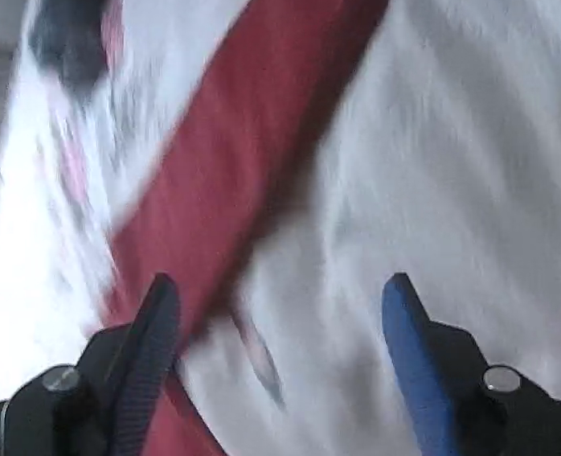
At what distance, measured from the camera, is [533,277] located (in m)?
0.180

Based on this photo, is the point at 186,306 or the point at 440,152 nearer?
the point at 440,152

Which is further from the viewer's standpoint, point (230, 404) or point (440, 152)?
point (230, 404)

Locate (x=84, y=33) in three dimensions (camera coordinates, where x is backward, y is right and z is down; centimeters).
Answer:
(-59.0, -26.7, -25.7)

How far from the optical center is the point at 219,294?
359mm

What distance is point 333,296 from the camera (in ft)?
0.891

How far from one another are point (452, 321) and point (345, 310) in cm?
6.8

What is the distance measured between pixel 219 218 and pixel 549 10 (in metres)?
0.254

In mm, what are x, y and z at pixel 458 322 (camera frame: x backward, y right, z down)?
(-210, 80, 44)

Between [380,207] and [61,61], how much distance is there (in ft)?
1.847

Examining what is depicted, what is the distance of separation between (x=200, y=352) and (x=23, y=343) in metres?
0.976

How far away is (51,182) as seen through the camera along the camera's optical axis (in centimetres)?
85.7

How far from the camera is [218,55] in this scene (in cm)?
35.6

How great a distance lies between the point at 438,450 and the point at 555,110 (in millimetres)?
149

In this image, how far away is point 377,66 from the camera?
242mm

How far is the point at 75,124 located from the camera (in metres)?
0.711

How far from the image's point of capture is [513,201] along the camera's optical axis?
18.5cm

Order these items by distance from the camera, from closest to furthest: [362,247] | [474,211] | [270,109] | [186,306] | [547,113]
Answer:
[547,113] < [474,211] < [362,247] < [270,109] < [186,306]

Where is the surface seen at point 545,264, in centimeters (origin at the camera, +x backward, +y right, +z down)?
(-17.6, 10.5, 1.7)

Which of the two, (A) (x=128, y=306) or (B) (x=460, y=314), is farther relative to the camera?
(A) (x=128, y=306)

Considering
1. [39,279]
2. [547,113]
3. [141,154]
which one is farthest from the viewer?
[39,279]

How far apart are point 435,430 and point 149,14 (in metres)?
0.509

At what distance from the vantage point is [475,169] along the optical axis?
0.653ft
